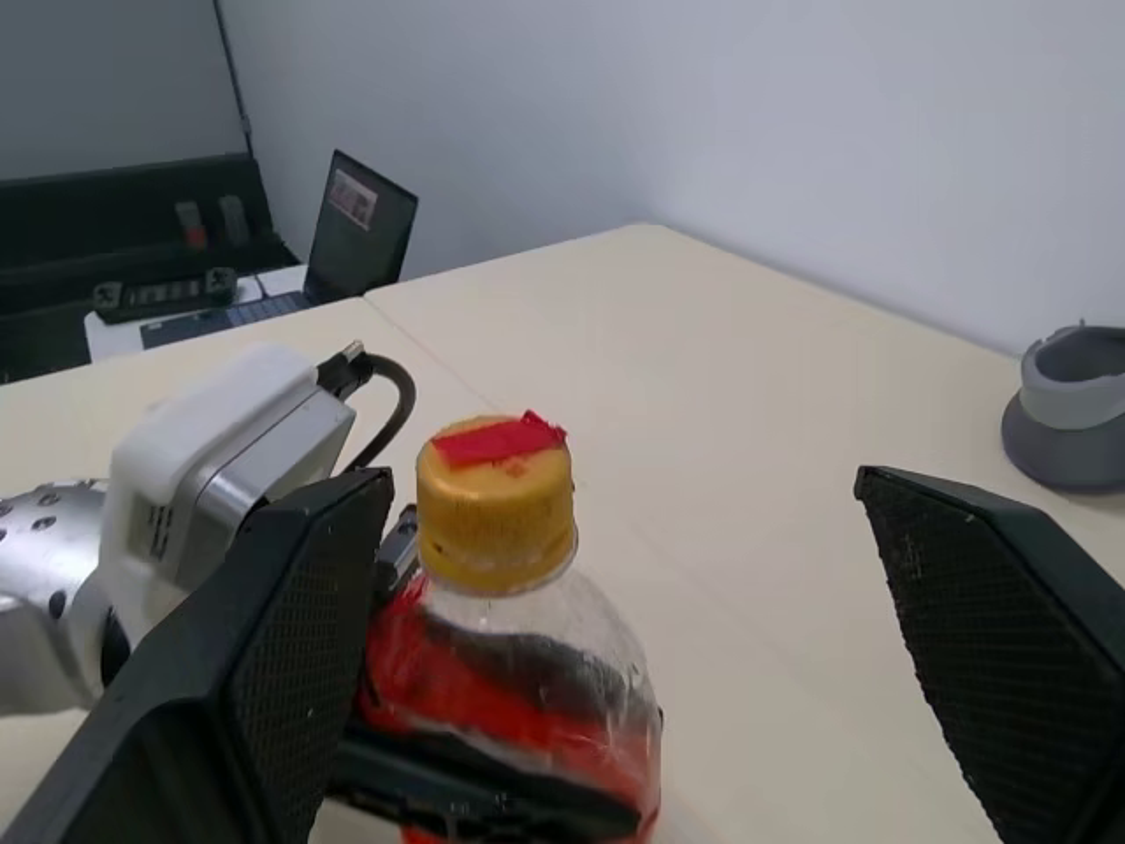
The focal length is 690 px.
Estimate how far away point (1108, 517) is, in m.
0.396
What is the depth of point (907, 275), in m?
0.630
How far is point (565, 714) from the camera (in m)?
0.131
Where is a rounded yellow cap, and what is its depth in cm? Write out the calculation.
Pixel: (498, 535)
Edge pixels: (418, 508), (571, 501)
Apparent size = √((571 − 418)² + (508 − 501)²) = 153 px
Physical size ≈ 2.6 cm
Distance = focal length × physical size ÷ apparent size = 690 × 2.6 ÷ 153 = 11.7 cm
